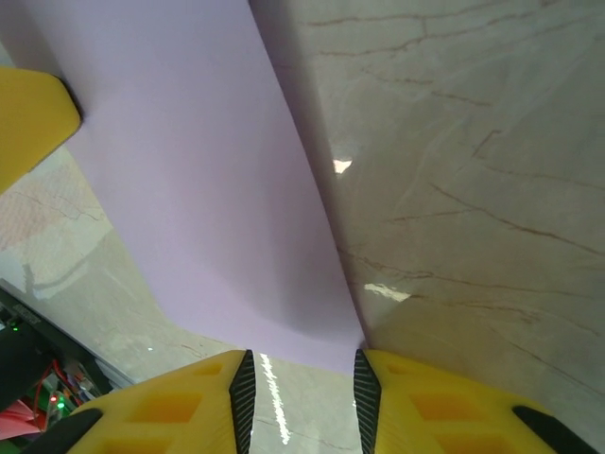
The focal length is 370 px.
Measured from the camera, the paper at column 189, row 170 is 9.4 centimeters away.
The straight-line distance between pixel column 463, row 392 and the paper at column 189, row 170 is 7.8 centimeters.
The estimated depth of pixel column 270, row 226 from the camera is 8.8 centimeters.
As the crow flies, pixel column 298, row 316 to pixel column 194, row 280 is 4.3 centimeters.
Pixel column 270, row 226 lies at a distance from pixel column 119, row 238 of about 8.3 centimeters.
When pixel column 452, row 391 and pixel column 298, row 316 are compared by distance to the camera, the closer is pixel column 452, row 391.
